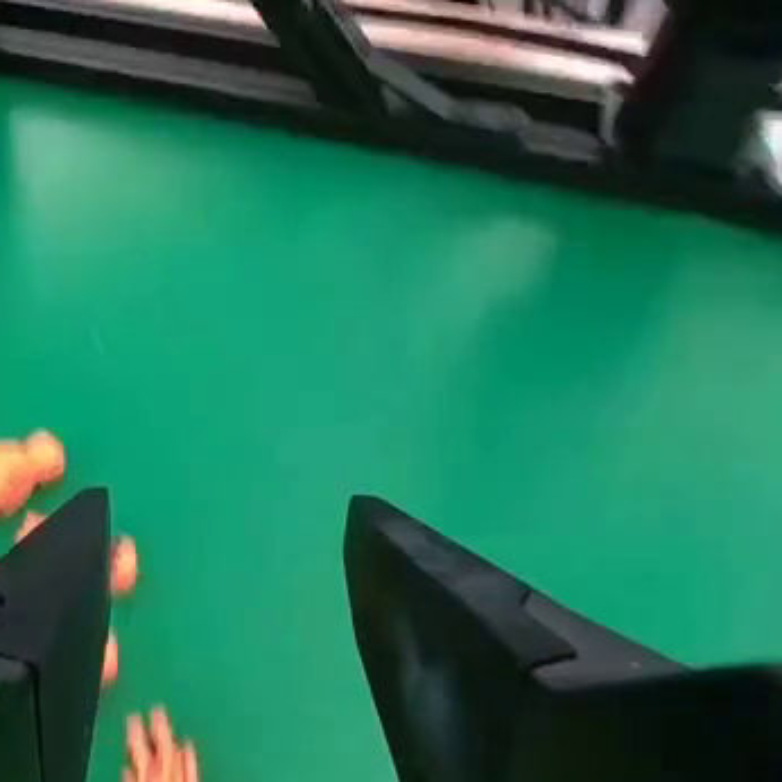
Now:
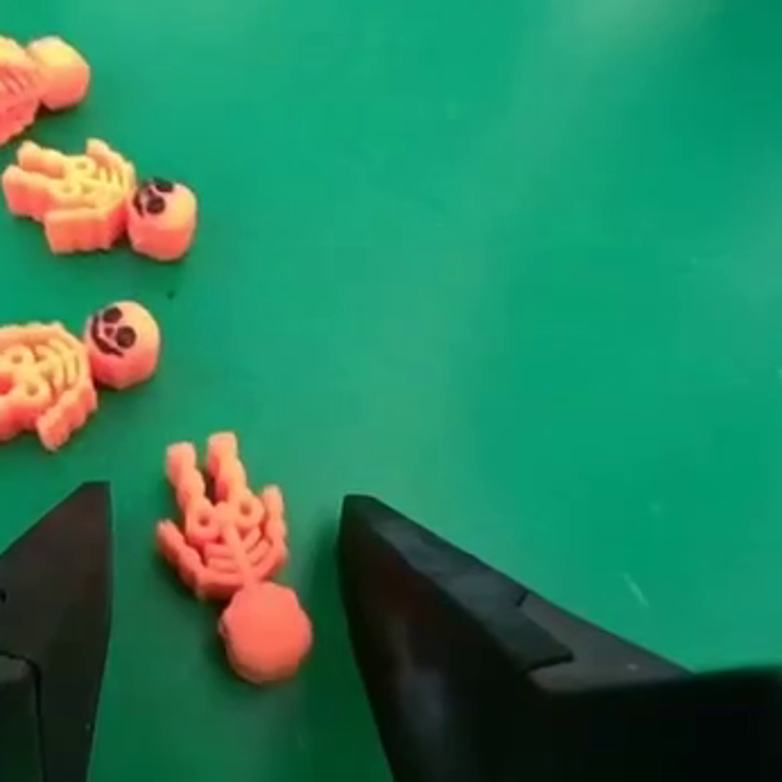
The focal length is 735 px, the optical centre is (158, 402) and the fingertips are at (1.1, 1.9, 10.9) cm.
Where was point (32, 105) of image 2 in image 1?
[30, 484]
